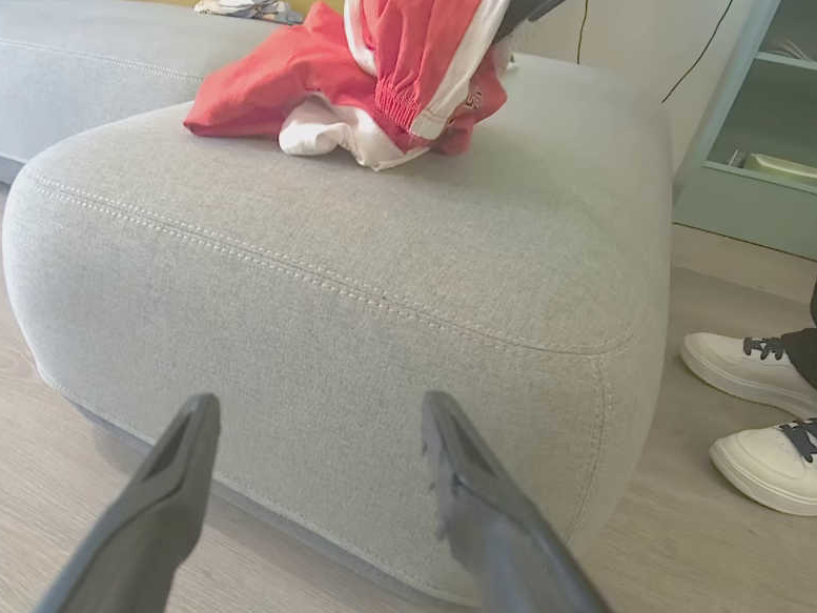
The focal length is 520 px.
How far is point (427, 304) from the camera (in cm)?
30.9
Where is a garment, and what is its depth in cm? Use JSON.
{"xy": [368, 81], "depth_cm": 37.7}
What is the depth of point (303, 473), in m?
0.396
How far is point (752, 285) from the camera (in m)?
1.150
